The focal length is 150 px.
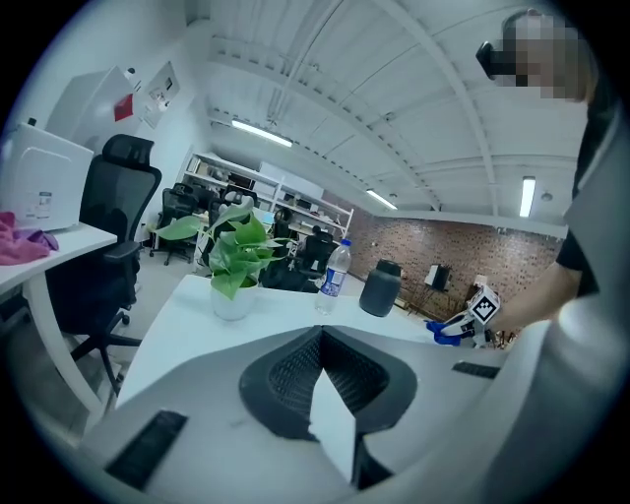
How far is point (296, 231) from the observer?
3284 millimetres

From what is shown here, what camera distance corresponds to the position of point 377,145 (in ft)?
6.877

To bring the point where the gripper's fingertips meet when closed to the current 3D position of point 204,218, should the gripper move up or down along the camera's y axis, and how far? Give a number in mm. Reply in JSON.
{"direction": "up", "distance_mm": 543}

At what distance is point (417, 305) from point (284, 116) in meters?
5.078

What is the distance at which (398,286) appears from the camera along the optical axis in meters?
0.540

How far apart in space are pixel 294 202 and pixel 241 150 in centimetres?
194.7

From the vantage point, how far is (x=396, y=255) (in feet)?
13.253

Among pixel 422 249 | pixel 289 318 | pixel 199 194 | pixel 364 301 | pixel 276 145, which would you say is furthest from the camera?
pixel 422 249

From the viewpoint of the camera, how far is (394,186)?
3.412 metres

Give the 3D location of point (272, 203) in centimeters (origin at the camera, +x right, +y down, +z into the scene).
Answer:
(-94.1, -101.3, 298.5)

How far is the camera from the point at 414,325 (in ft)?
1.738

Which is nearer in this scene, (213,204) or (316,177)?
(213,204)

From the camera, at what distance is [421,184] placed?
8.995ft

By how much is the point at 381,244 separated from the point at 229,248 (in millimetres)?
4765

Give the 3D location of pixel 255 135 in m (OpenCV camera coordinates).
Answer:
(-1.343, -2.543, 2.634)

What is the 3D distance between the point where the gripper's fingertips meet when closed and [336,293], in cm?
33.4

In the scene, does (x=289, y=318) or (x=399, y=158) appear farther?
(x=399, y=158)

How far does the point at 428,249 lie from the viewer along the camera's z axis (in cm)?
339.9

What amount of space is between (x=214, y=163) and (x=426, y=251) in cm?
551.6

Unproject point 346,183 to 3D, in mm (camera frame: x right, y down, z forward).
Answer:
(850, -1905, 3924)

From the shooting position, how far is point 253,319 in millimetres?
297

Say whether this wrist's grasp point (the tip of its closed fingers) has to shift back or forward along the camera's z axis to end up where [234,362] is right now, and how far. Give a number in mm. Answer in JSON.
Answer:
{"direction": "back", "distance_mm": 54}

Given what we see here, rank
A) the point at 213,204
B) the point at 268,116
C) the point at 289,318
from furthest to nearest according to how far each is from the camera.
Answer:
the point at 268,116
the point at 213,204
the point at 289,318

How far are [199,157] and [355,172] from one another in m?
3.565

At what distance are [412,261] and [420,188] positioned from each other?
1914mm

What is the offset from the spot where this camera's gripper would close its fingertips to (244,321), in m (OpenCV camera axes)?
(-0.160, 0.095, 0.168)

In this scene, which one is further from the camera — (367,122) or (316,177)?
(316,177)
